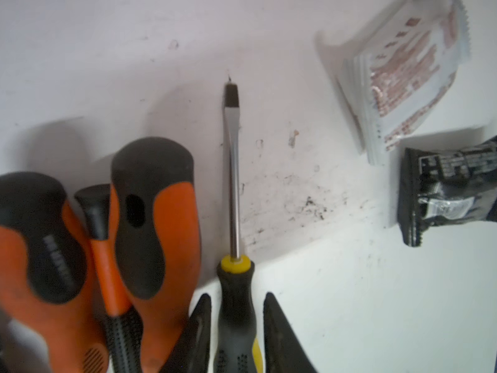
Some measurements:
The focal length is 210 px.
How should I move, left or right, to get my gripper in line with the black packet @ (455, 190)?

Should be right.

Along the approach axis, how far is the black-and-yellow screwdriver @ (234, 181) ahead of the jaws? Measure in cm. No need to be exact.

Close to 2 cm.

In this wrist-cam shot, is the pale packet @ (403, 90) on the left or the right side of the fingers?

That's right.

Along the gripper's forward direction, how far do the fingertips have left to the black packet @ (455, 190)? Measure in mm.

The black packet @ (455, 190) is 40 mm ahead.

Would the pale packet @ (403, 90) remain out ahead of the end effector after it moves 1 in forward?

Yes

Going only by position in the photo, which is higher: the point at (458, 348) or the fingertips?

The fingertips are higher in the photo.

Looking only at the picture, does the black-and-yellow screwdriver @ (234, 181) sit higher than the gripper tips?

Yes.

